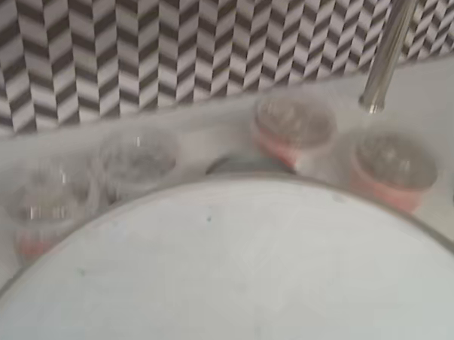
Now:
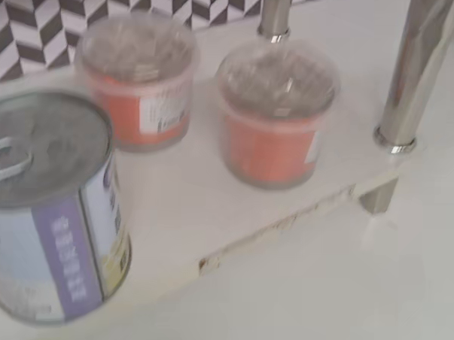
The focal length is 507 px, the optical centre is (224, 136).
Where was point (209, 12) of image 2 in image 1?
[308, 69]
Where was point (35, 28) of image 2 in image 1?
[171, 72]
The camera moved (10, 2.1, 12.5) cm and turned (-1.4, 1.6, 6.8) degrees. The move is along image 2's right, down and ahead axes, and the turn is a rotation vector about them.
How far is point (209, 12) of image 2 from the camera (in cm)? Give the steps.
Match in image 1: (308, 69)
Lens distortion: small, but non-square pixels can throw off triangulation
Estimated depth ≈ 62.2 cm
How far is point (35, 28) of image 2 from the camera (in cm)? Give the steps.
Match in image 1: (171, 72)
Lens distortion: small, but non-square pixels can throw off triangulation
Estimated depth ≈ 52.1 cm
